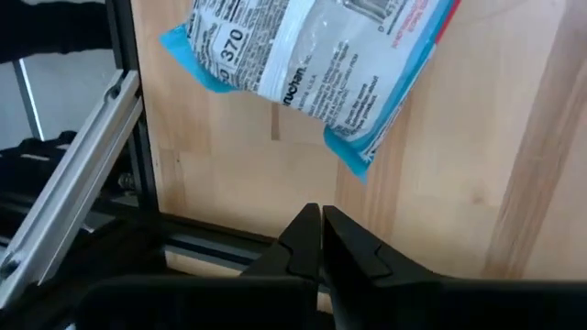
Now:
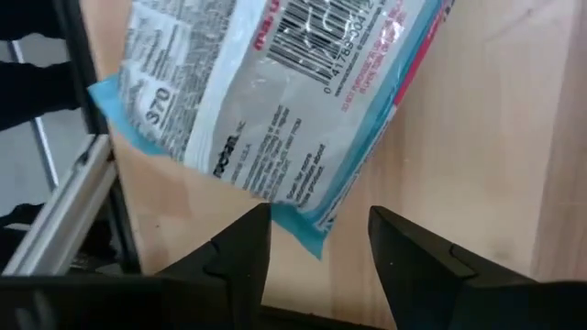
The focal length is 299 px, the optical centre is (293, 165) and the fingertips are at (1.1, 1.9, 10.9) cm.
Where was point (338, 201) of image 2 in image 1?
[382, 132]
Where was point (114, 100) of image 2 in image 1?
[183, 44]
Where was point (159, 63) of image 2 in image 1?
[232, 8]
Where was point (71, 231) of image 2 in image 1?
[101, 157]
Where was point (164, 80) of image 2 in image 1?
[237, 22]
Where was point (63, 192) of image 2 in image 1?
[95, 120]
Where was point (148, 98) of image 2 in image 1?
[222, 39]
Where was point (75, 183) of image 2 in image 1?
[107, 113]
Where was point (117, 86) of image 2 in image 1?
[188, 32]
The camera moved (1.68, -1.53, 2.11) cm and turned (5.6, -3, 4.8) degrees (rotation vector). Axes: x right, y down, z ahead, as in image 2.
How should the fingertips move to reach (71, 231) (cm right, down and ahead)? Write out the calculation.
Same point in image 1: (101, 157)
Lens distortion: small
With the camera's turn undone = (101, 157) rotated by (-5.6, 3, -4.8) degrees = (123, 201)
Parallax in x = 123 − 71 = 52 px
Pixels from centre = 123 − 293 = -170 px
Depth = (focal length × move right − pixels from centre × move ahead) ÷ parallax = (299 × 1.68 − (-170) × 2.11) ÷ 52 = (502.32 − (-358.7)) ÷ 52 = 861.02 ÷ 52 = 16.6 cm
Right of the camera ≈ -12.5 cm
Down from the camera ≈ 3.7 cm
From the fingertips = (right, down, depth) − fingertips = (-12.5, 3.7, 16.6) − (1.1, 1.9, 10.9) = (-13.6, 1.8, 5.7) cm
Between the fingers? no
